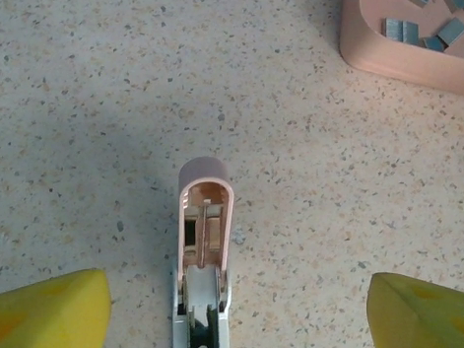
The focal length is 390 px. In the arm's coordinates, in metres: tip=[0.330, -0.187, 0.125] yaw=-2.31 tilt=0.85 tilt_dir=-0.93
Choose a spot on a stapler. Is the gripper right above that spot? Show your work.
Stapler: at (203, 280)
Going straight down, the gripper lands at: (198, 293)
Gap right in the picture ~ 0.002 m
Gap up in the picture ~ 0.006 m
Picture right, in the arm's axes = (cos(yaw), sin(yaw)) = (cos(-2.31), sin(-2.31)) = (-0.674, -0.739)
Picture up, in the arm's axes = (-sin(yaw), cos(yaw)) = (0.739, -0.674)
Move = gap right * picture right + gap up * picture up = 0.002 * (-0.674, -0.739) + 0.006 * (0.739, -0.674) = (0.003, -0.006) m
New position = tip + move = (0.330, -0.187) + (0.003, -0.006) = (0.333, -0.193) m
Distance to move = sqrt(0.003**2 + (-0.006)**2) = 0.007 m
Lined up (within 0.02 m)? 0.007 < 0.02, so yes
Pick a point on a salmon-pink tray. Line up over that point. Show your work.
Salmon-pink tray: at (410, 74)
Going straight down, the gripper lands at: (198, 293)
Gap right in the picture ~ 0.135 m
Gap up in the picture ~ 0.135 m
Picture right, in the arm's axes = (cos(yaw), sin(yaw)) = (cos(-2.31), sin(-2.31)) = (-0.674, -0.739)
Picture up, in the arm's axes = (-sin(yaw), cos(yaw)) = (0.739, -0.674)
Move = gap right * picture right + gap up * picture up = 0.135 * (-0.674, -0.739) + 0.135 * (0.739, -0.674) = (0.009, -0.191) m
New position = tip + move = (0.330, -0.187) + (0.009, -0.191) = (0.339, -0.378) m
Distance to move = sqrt(0.009**2 + (-0.191)**2) = 0.191 m
Already lined up (within 0.02 m)? 0.191 >= 0.02, so no
